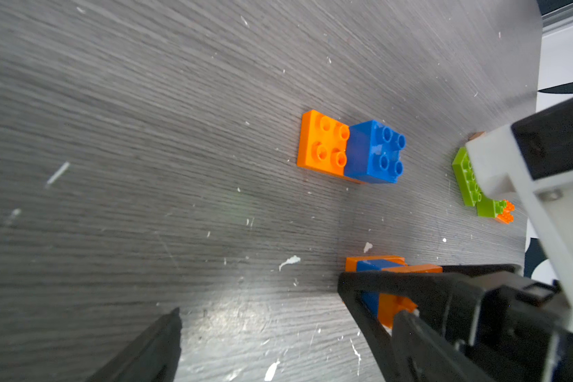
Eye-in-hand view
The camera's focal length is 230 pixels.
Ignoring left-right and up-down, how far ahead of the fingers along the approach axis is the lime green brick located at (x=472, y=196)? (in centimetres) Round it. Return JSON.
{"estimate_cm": 19}
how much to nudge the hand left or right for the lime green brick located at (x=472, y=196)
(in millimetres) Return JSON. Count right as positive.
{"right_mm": 235}
